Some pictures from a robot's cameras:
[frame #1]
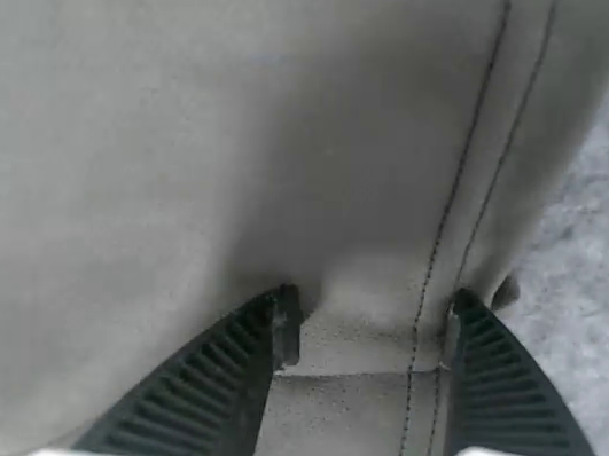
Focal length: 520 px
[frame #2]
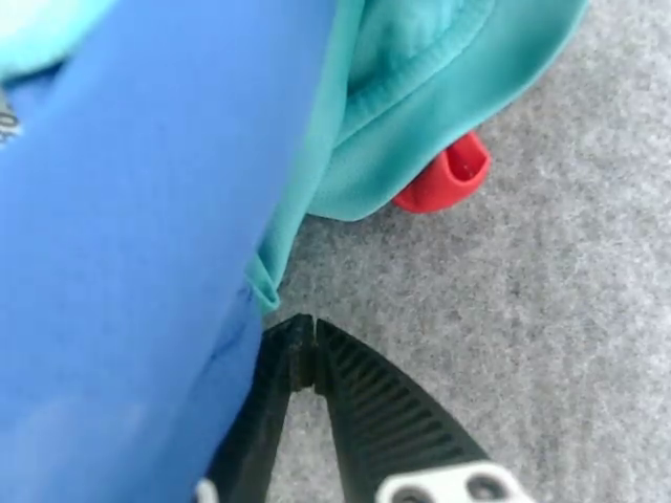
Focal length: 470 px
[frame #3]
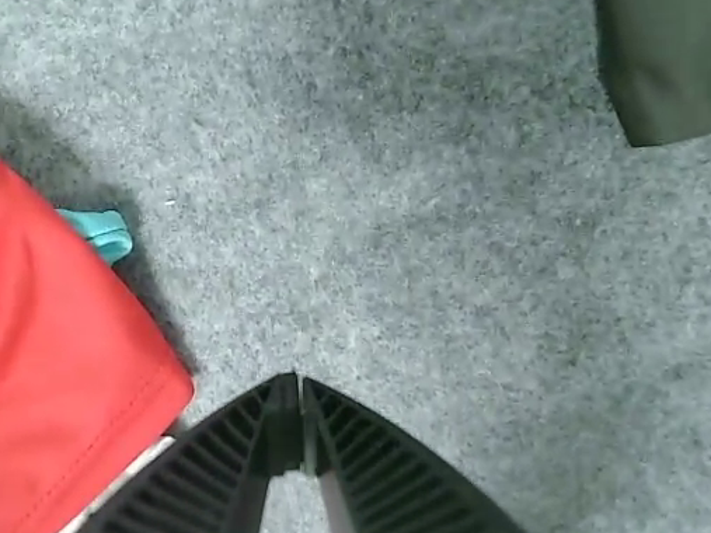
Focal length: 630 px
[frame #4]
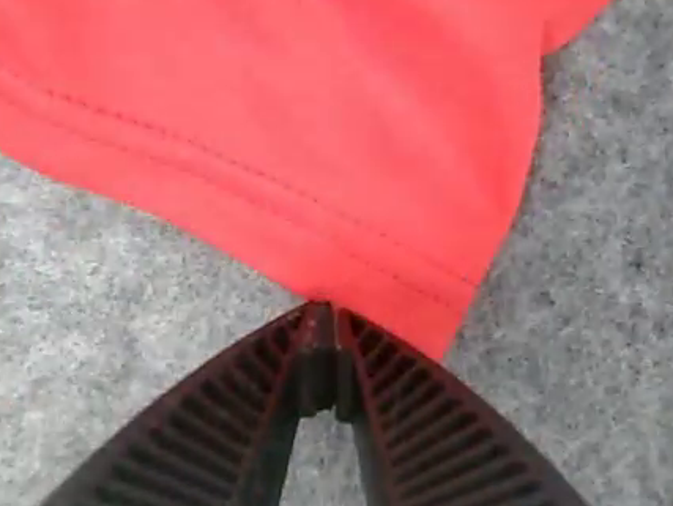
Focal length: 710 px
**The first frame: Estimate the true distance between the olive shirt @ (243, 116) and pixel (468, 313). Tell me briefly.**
They're about 0.066 m apart.

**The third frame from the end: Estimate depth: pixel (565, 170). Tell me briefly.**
Around 0.145 m.

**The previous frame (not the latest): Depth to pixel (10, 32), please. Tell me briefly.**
0.200 m.

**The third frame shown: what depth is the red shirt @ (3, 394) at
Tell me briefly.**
Roughly 0.178 m from the viewpoint.

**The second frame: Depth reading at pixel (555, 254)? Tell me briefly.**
I'd say 0.142 m.

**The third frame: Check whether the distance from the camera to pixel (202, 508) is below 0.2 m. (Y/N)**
Y

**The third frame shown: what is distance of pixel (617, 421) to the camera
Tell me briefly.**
About 0.227 m from the camera.

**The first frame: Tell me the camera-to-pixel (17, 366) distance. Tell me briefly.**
Roughly 0.148 m from the viewpoint.

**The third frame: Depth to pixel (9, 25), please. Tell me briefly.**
About 0.200 m from the camera.

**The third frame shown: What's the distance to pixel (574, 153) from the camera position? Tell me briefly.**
Close to 0.208 m.

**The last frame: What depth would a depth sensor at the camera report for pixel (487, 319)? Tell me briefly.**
Estimated at 0.137 m.

